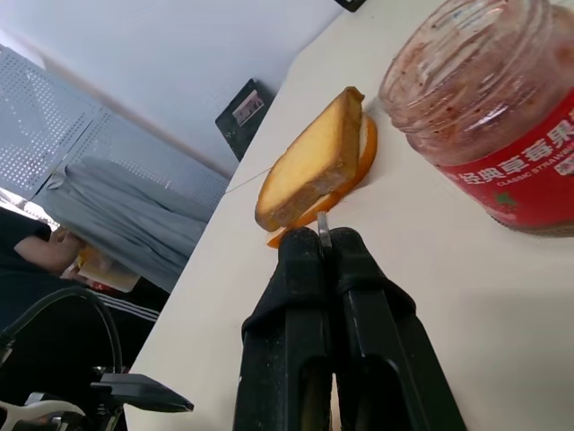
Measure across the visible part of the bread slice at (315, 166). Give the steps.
Physical size ≈ 12.7 cm
Edges: (259, 225), (360, 120)
Size in the image = sqrt((360 - 259)^2 + (225 - 120)^2) = 146 px
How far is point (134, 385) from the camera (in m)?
0.205
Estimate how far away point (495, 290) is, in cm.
14.4
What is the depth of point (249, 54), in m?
0.865
